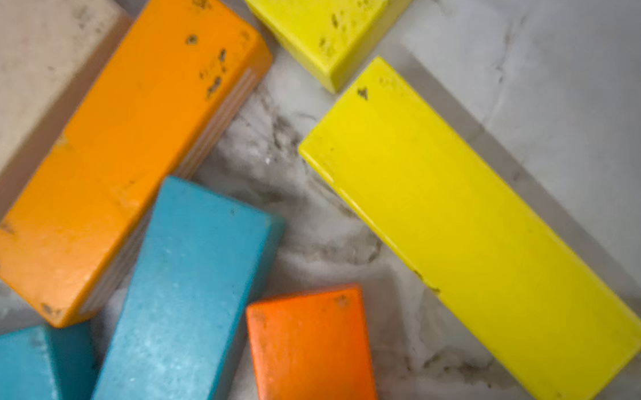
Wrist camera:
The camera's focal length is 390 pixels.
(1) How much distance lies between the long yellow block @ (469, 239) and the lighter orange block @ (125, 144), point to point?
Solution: 87 mm.
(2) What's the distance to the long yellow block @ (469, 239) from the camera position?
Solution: 88 mm.
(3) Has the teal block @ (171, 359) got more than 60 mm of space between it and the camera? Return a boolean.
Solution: True
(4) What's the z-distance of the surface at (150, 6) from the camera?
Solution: 104 mm.
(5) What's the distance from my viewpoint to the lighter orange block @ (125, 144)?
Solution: 102 mm.
